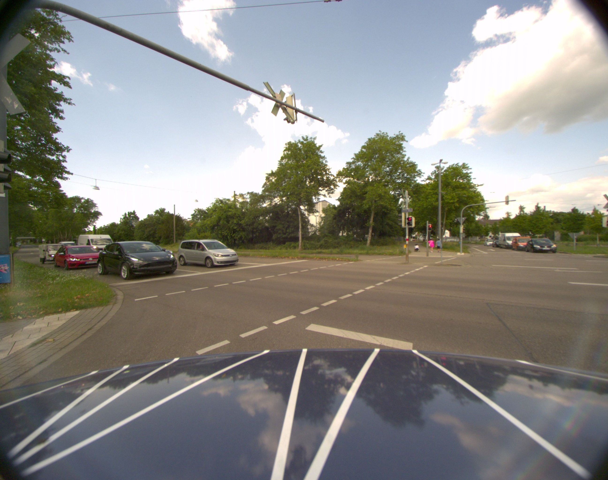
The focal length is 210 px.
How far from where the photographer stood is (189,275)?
34.0ft

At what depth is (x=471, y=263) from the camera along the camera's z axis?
557 inches

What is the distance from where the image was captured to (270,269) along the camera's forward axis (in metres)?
11.6

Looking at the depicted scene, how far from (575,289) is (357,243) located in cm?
2531

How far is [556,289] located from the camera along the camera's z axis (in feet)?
21.4

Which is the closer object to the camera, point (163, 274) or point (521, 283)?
point (521, 283)

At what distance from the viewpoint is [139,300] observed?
6.20 metres

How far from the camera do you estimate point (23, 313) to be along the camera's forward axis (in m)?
4.86

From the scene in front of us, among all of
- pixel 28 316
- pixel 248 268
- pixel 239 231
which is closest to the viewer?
pixel 28 316

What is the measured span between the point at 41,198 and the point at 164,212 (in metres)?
38.1

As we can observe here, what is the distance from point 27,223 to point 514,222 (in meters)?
95.8

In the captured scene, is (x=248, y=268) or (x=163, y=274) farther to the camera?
(x=248, y=268)

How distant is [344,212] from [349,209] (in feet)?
5.54

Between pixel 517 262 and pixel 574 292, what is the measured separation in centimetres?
1028

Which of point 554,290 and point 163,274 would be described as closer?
point 554,290

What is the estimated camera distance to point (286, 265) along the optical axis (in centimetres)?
1323

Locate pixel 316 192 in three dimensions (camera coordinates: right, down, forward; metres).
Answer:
(1.24, -5.41, 23.36)

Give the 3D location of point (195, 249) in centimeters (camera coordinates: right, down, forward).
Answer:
(-655, 40, 1272)

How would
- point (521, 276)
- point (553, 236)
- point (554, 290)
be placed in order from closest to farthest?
point (554, 290) → point (521, 276) → point (553, 236)

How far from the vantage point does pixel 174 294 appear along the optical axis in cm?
690

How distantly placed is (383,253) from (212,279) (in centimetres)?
1709

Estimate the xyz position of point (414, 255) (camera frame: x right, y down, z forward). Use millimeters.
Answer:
(10973, 1284, 21367)

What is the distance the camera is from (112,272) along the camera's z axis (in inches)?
416
